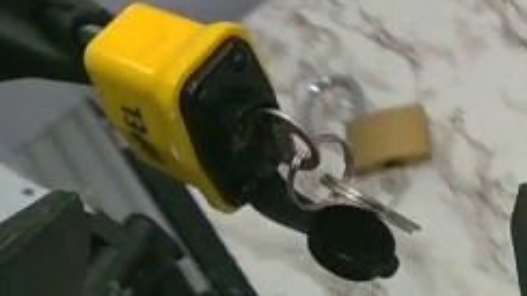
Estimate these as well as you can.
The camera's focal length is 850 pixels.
Input: What is the distance between the camera and the black-headed key (inches)? Roughly is fine.
Output: 8 in.
Input: Am I right that the black-headed key is wider than 0.34 in?
Output: Yes.
